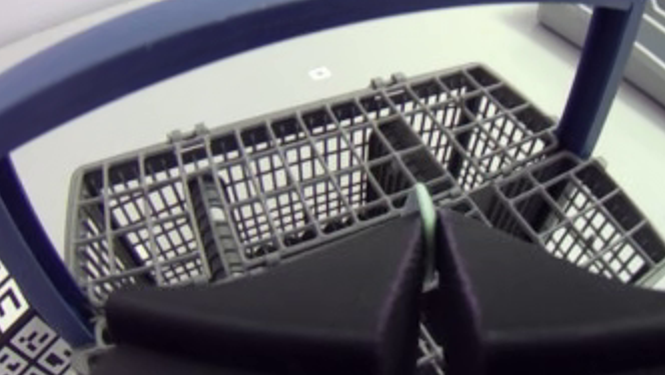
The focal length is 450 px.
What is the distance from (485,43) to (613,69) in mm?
338

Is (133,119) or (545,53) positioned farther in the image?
(545,53)

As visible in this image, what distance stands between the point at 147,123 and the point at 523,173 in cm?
31.4

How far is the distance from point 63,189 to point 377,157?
10.54 inches

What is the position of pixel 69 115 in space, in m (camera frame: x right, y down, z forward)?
(-0.054, -0.011, 0.080)

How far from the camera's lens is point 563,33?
1.498ft

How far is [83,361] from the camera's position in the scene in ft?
0.412

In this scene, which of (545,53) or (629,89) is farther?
(545,53)

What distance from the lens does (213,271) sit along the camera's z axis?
0.503 ft

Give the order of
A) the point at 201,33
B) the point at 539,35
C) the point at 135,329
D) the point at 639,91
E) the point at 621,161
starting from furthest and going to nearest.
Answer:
the point at 539,35, the point at 639,91, the point at 621,161, the point at 201,33, the point at 135,329

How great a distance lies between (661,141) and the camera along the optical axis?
35.4cm

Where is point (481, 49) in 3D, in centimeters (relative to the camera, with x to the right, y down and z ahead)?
(15.8, -14.6, 44.9)

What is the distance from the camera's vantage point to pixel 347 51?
1.448 ft

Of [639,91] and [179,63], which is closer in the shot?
[179,63]

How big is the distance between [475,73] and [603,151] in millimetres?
204

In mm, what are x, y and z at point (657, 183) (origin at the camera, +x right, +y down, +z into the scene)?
(277, 7, 320)

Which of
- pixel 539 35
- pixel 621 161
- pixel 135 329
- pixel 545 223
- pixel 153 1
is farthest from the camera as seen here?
pixel 153 1

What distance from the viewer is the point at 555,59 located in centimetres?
43.9

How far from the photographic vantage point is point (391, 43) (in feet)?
1.484

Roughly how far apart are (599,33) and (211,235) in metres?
0.161

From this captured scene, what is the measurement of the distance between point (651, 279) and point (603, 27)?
10.2 cm

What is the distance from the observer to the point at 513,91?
21.4 centimetres

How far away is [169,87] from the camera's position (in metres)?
0.404
